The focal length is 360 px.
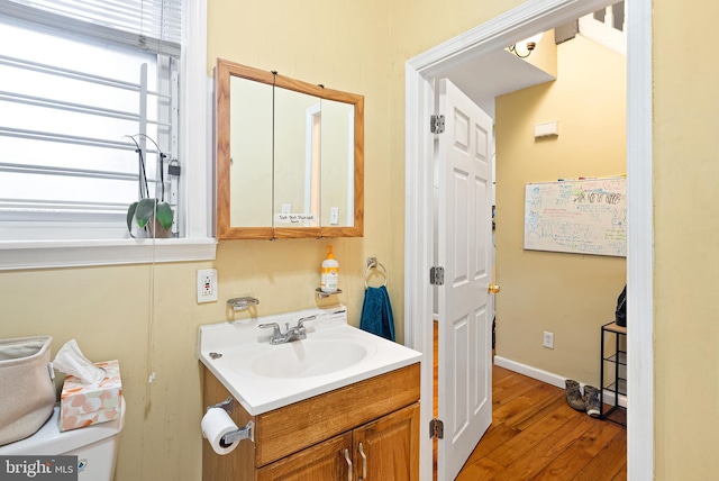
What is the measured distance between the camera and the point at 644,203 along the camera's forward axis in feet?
3.38

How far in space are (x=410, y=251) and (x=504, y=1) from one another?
1.07 meters

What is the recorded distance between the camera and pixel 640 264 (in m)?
1.04

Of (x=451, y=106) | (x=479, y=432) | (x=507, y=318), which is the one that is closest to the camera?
(x=451, y=106)

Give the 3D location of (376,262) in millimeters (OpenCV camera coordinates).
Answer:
(88, 110, 1799)

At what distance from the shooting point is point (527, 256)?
3.04 metres

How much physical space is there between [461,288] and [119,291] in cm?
149

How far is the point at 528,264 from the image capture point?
304 centimetres

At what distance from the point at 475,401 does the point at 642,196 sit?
1.50m

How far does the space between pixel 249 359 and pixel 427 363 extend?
894mm

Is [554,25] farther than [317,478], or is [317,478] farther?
[554,25]

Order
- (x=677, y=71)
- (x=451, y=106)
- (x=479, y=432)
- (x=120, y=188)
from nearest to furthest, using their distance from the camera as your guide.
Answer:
(x=677, y=71)
(x=120, y=188)
(x=451, y=106)
(x=479, y=432)

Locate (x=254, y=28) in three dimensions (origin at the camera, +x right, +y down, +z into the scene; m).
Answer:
(-0.41, -0.83, 1.40)

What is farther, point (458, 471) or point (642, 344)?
point (458, 471)

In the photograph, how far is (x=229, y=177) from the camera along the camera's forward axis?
130cm

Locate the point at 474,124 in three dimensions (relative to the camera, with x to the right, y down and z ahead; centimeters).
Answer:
(65, -66, 203)

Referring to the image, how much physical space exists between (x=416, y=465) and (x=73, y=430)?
1098 mm

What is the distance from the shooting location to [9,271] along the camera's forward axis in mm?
1004

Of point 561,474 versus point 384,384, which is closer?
point 384,384

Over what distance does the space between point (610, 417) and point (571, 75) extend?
2.48 metres

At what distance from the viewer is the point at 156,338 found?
47.9 inches

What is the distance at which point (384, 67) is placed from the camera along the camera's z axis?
183cm

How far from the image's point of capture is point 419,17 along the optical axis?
1.69 meters
